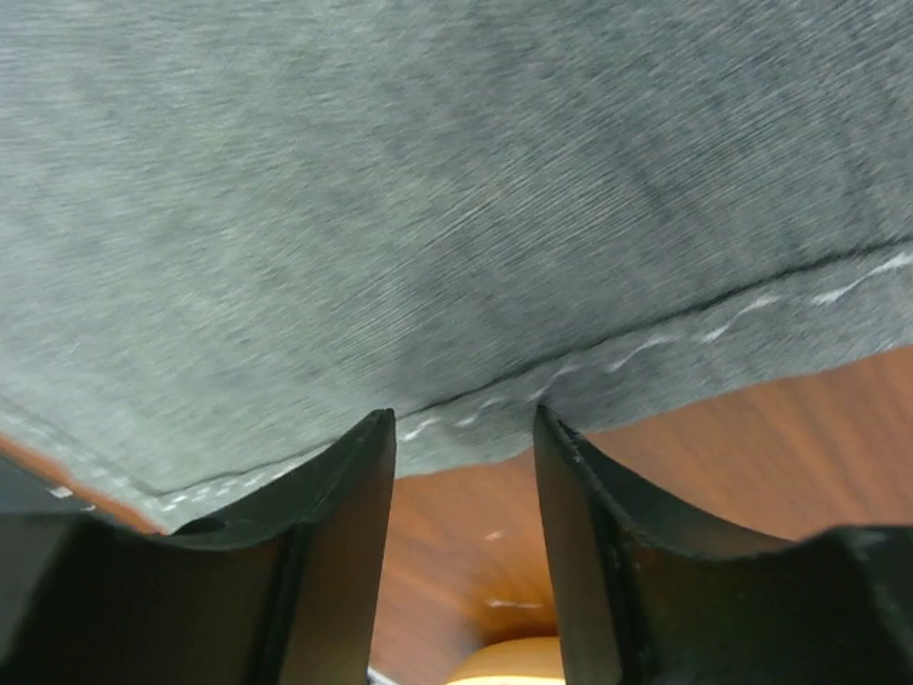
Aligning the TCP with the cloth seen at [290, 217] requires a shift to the left.
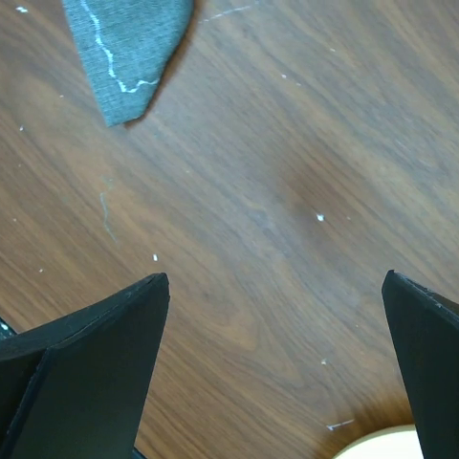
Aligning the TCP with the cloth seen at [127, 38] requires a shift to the left.
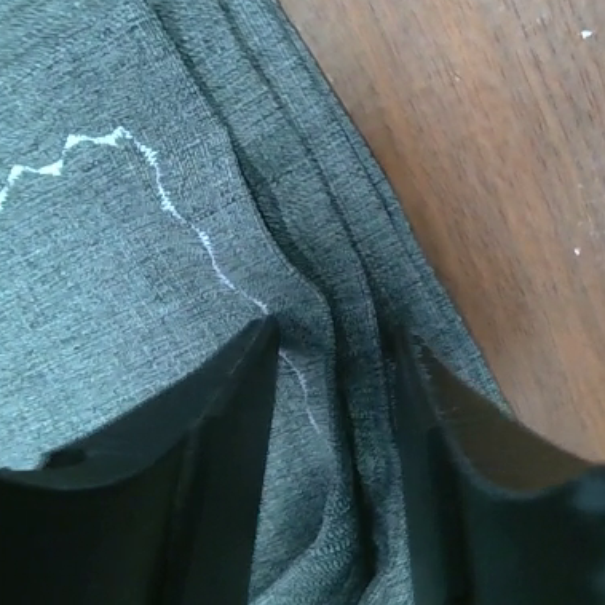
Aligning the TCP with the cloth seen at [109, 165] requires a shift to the left.
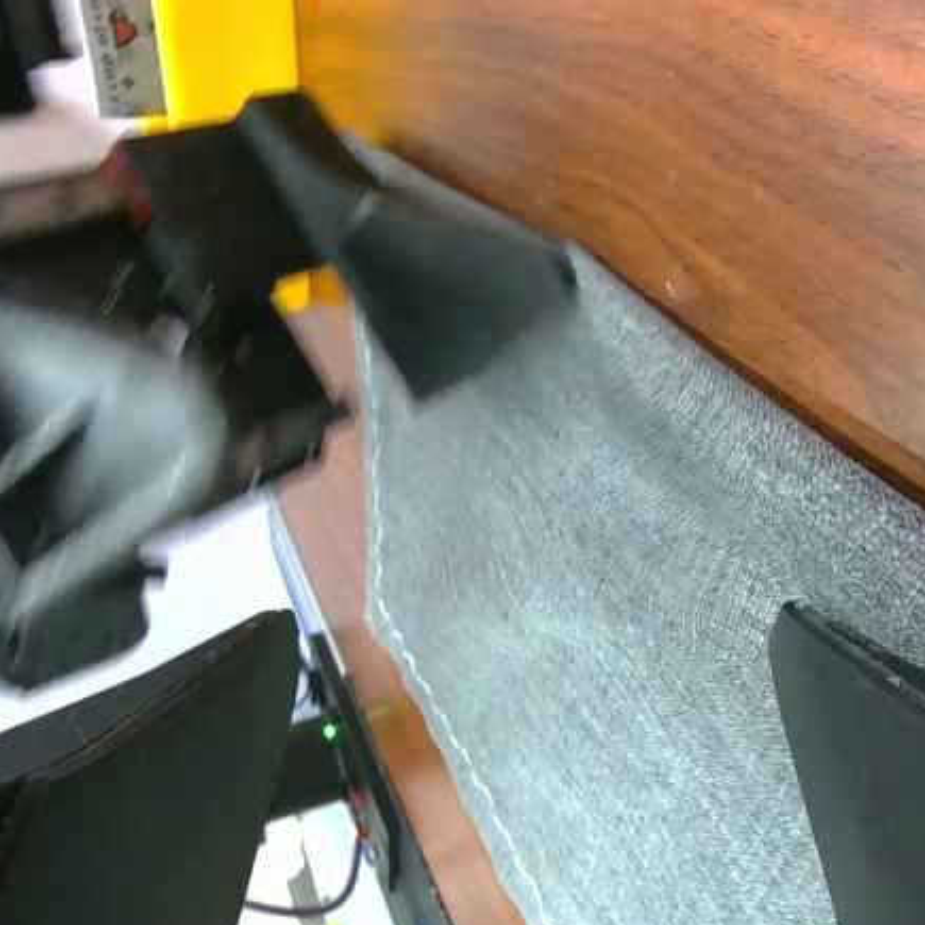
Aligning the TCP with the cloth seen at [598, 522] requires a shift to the right.
